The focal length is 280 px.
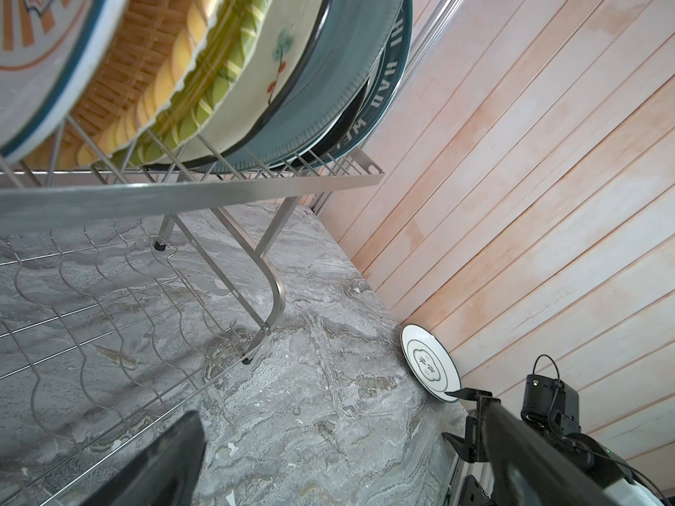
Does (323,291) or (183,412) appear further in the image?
(323,291)

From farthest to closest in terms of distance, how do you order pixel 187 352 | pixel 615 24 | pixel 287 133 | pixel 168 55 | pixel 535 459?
pixel 615 24, pixel 187 352, pixel 287 133, pixel 168 55, pixel 535 459

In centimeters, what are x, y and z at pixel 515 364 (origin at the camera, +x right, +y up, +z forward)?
(44.4, -26.0, 68.8)

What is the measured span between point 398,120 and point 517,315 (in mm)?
571

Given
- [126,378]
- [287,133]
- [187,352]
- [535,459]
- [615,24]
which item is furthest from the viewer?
[615,24]

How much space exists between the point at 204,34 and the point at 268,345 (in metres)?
0.433

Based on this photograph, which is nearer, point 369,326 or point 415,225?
point 369,326

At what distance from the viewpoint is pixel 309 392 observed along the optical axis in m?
0.455

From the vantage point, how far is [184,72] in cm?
10.5

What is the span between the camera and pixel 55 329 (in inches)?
12.75

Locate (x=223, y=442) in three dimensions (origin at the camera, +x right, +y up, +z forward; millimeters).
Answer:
(-138, -215, 340)

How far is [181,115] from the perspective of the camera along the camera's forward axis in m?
0.128

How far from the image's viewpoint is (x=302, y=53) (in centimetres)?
13.2

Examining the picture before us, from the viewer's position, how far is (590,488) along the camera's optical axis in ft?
0.191

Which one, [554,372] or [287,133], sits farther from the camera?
[554,372]

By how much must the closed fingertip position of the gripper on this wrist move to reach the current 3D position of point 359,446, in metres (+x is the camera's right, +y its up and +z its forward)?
(0.034, -0.235, 0.350)

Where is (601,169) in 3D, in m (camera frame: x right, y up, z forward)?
(0.546, 0.161, 0.579)

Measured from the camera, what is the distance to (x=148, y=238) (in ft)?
1.570

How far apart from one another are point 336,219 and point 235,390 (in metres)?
0.636

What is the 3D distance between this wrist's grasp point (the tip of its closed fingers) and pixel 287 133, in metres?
0.137

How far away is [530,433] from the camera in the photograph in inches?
2.94

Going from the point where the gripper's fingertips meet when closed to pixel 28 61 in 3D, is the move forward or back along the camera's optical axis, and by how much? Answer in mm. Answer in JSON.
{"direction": "forward", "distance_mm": 19}

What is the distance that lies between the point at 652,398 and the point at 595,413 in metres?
0.105

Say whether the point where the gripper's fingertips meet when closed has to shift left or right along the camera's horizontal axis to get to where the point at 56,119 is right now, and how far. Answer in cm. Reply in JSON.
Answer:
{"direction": "left", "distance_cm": 8.1}

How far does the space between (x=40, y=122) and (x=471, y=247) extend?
77.3 centimetres

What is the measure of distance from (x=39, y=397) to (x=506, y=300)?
0.820m

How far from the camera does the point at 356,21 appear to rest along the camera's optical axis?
0.499 ft
